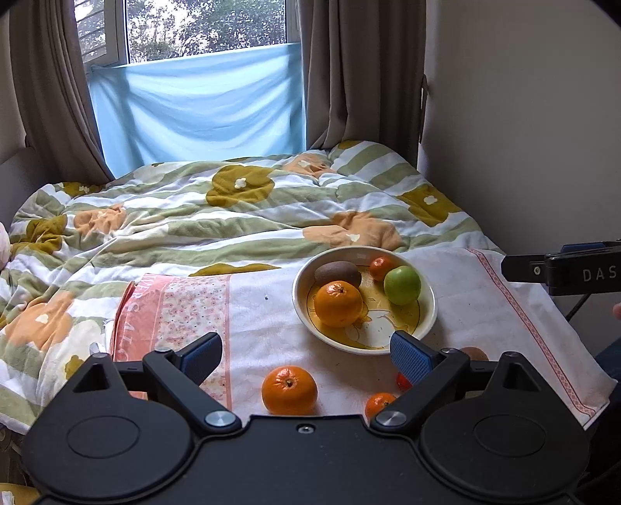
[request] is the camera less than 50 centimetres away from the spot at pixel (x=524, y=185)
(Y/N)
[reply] N.
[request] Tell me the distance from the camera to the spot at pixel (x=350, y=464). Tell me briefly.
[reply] 4.8 centimetres or so.
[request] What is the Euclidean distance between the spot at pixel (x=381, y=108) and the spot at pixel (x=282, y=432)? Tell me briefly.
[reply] Somewhere around 150.8 centimetres.
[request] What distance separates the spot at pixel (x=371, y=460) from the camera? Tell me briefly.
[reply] Looks like 4.9 centimetres.
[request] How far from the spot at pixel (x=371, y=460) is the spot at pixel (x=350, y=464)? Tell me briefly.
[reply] ~0.5 centimetres
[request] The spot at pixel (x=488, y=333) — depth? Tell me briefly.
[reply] Estimated at 35.9 centimetres.
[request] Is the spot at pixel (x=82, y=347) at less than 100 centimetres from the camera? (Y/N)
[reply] Y.
